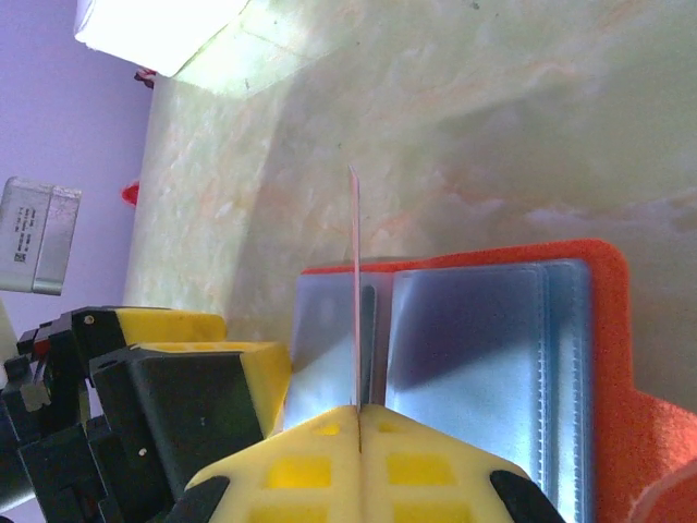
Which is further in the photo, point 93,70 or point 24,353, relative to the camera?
point 93,70

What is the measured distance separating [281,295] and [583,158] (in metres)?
0.155

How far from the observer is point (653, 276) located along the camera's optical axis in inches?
3.68

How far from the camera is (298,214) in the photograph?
0.713 feet

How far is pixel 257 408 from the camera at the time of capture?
156mm

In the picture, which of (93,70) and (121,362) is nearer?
(121,362)

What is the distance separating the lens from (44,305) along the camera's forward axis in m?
0.555

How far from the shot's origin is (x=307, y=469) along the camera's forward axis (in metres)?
0.072

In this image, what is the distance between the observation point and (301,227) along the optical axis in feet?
0.702

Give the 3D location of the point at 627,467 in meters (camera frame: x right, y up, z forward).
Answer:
(0.059, -0.044, 0.089)

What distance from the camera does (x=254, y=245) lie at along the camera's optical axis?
25.3cm

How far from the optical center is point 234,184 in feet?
0.949

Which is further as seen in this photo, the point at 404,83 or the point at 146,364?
the point at 404,83

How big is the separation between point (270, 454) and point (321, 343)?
0.339 feet

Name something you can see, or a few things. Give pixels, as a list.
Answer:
- red credit card (355, 283)

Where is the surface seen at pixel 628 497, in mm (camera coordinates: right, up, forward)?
(58, -50, 88)

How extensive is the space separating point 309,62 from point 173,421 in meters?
0.187

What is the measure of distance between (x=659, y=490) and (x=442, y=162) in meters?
0.106
